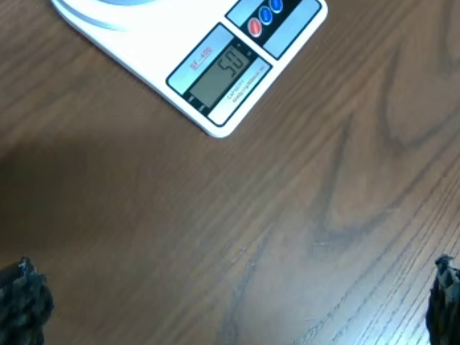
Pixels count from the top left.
What is the remaining forward travel for the fingers to reach the white scale seen at [228, 23]? Measure in cm.
=> 27.7 cm.
What lateral offset separates the white scale seen at [228, 23] from the gripper's fingertips? Measure in cm.
=> Left 1.1 cm.
Up or down, and how much, to bring the fingers in line with the white scale seen at [228, 23] in the wrist camera picture? Measure in cm.
=> Up 0.5 cm.
